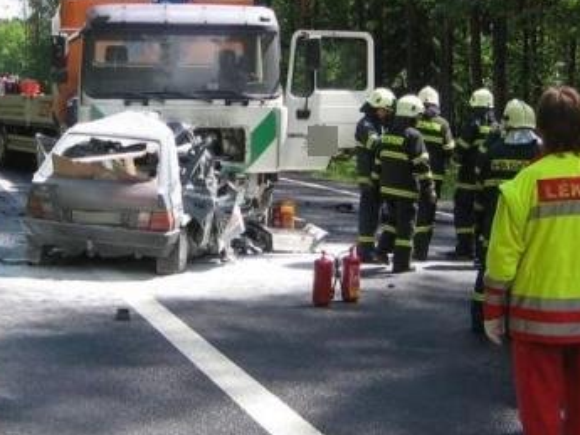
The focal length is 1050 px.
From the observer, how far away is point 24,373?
6.61 meters

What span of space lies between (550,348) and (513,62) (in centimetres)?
2988

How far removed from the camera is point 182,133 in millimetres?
11724

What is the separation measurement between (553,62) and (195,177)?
2174 cm

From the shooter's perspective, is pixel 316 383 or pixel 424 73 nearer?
pixel 316 383

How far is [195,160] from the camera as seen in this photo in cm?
1138

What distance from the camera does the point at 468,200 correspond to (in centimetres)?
1161

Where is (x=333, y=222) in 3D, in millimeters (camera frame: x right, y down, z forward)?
(614, 69, 14961)

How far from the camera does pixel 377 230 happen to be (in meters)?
12.6

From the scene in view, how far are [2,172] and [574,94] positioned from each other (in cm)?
1970

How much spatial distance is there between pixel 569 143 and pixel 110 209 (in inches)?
253

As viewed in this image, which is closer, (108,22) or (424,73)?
(108,22)

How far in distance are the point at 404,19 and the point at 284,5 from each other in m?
6.11

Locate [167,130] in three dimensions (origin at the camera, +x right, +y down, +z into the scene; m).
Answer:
(-1.29, -0.92, 10.97)

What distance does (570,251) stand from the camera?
441 centimetres

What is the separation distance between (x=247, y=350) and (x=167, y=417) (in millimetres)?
1650

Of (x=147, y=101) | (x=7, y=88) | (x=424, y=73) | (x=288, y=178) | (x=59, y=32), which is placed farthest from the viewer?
(x=424, y=73)

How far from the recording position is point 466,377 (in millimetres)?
6790

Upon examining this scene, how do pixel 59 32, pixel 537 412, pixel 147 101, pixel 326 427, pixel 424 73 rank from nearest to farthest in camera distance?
pixel 537 412, pixel 326 427, pixel 147 101, pixel 59 32, pixel 424 73

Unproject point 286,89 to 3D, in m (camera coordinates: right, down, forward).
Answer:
(-0.04, -1.64, 13.47)

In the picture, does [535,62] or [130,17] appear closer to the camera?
[130,17]

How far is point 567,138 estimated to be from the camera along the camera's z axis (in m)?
4.42

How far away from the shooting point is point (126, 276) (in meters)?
10.3
